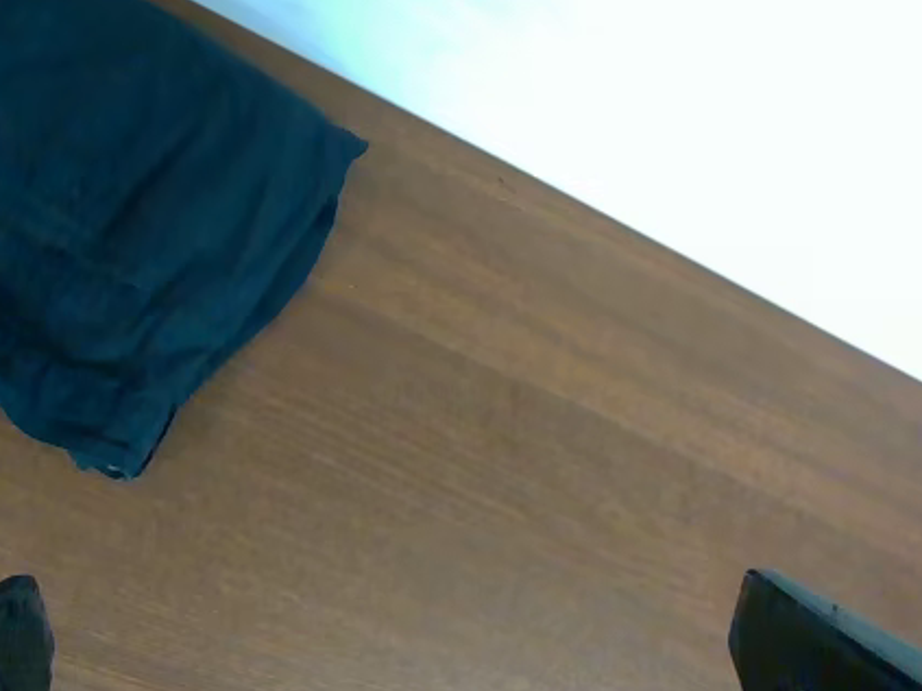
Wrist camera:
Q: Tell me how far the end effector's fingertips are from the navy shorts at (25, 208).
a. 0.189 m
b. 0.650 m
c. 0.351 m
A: c
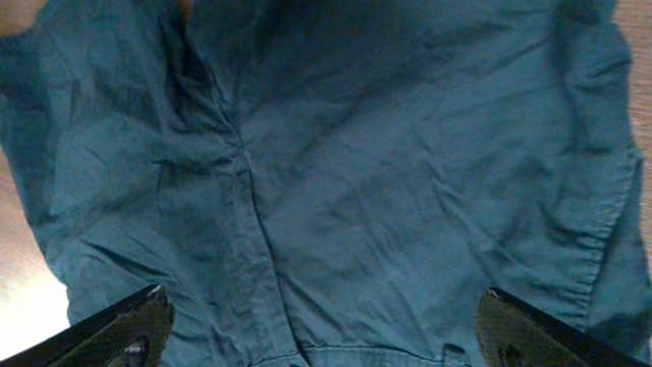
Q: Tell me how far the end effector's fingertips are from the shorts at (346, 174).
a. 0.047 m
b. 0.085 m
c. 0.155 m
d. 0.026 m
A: c
